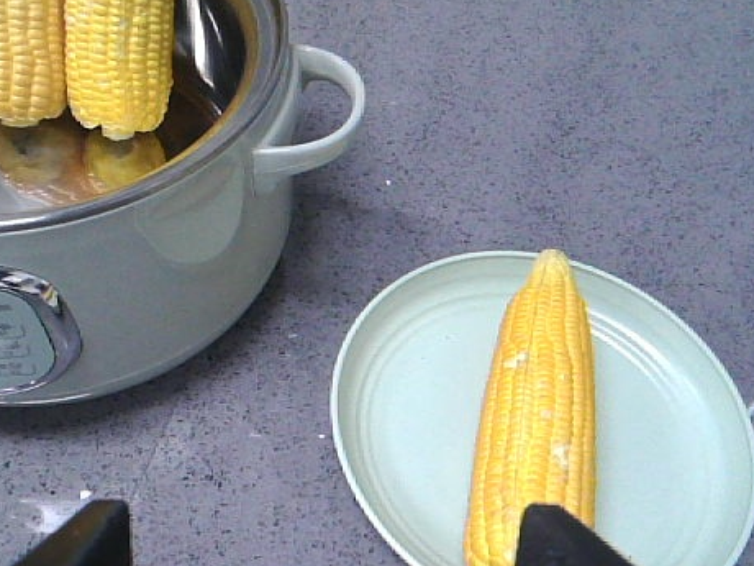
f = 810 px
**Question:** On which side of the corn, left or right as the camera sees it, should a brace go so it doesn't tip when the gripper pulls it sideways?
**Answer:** Left.

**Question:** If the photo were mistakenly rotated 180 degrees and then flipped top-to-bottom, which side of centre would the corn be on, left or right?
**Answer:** Left.

